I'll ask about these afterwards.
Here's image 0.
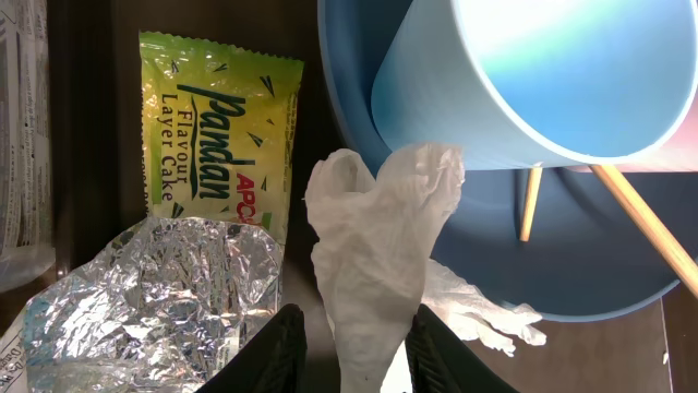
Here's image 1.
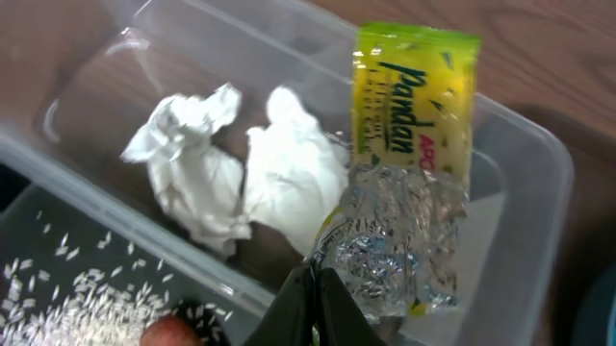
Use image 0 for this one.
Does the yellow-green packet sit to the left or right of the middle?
Left.
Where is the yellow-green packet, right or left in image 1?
Right.
